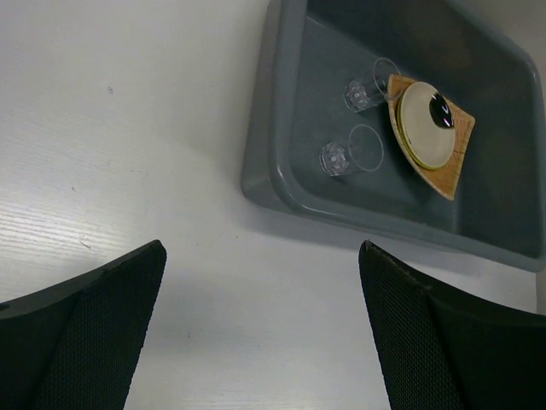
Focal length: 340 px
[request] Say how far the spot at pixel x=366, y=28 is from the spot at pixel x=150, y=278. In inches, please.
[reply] As the crow flies, the spot at pixel x=366, y=28 to the spot at pixel x=150, y=278 is 21.6 in.
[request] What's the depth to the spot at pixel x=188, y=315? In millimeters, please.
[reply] The spot at pixel x=188, y=315 is at a depth of 372 mm.
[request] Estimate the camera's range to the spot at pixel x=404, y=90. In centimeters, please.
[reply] Looking through the camera, the spot at pixel x=404, y=90 is about 56.1 cm away.
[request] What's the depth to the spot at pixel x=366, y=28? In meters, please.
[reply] The spot at pixel x=366, y=28 sits 0.533 m from the camera.
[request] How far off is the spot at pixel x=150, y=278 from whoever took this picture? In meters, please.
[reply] The spot at pixel x=150, y=278 is at a depth of 0.132 m.
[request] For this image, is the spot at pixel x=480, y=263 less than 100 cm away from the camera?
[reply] Yes.
